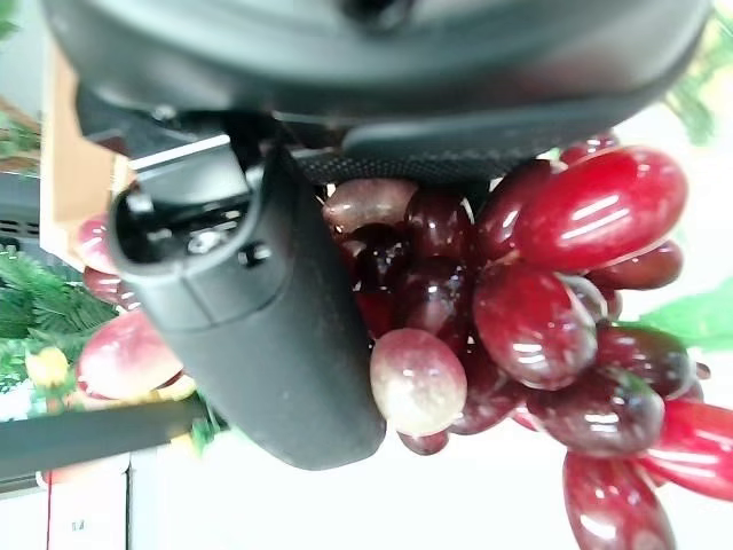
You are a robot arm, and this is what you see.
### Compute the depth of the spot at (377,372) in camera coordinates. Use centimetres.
7.5 centimetres

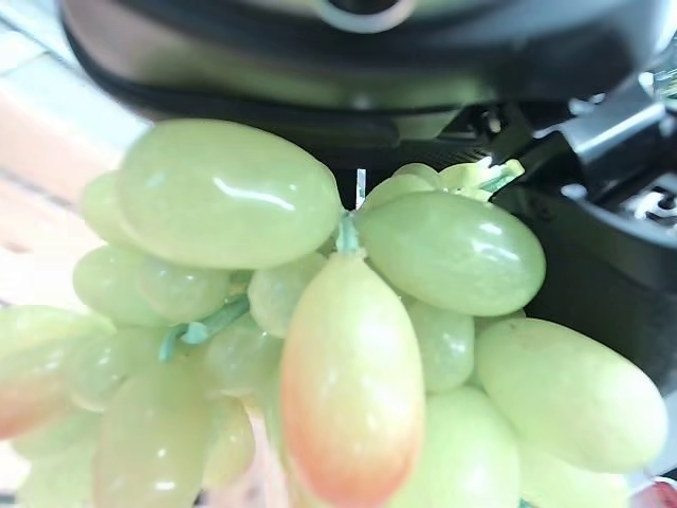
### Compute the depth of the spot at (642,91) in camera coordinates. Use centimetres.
4.9 centimetres

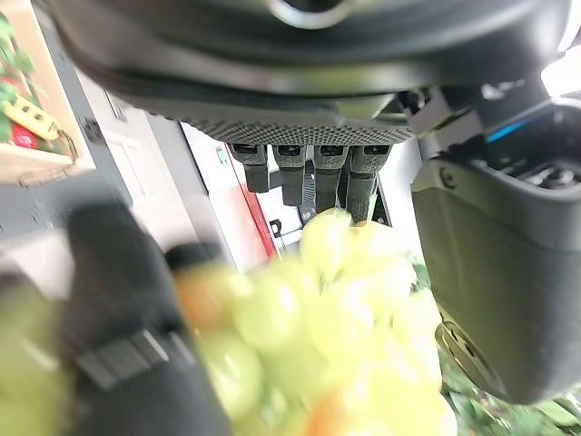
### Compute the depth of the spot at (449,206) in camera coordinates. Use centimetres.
6.3 centimetres

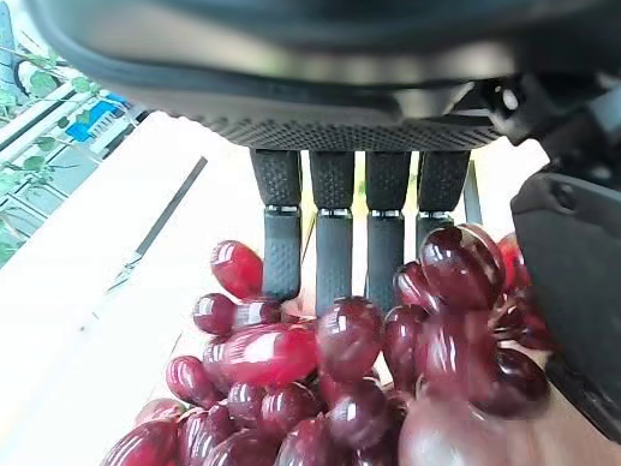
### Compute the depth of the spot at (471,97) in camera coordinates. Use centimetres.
6.3 centimetres

